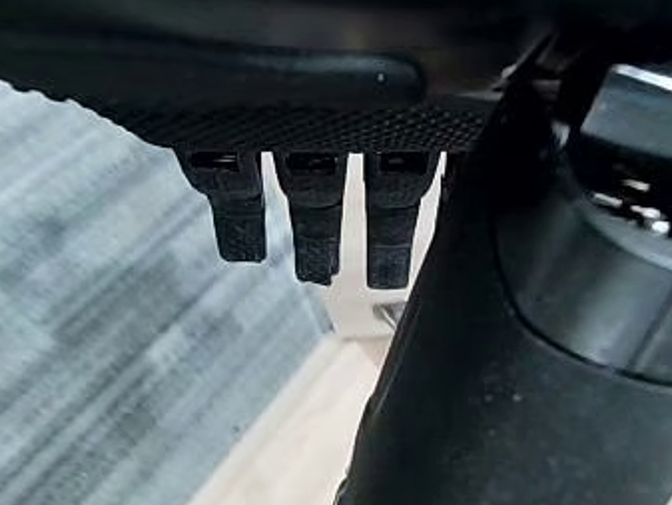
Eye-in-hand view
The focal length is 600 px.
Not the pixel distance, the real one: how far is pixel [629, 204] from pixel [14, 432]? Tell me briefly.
About 59.0cm apart.

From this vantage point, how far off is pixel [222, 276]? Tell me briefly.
Roughly 63.8cm from the viewpoint.

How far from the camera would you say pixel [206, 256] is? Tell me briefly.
That's 63.2cm.

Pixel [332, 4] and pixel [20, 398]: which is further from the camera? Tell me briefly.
That's pixel [20, 398].

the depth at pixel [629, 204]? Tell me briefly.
Maybe 5.4cm.

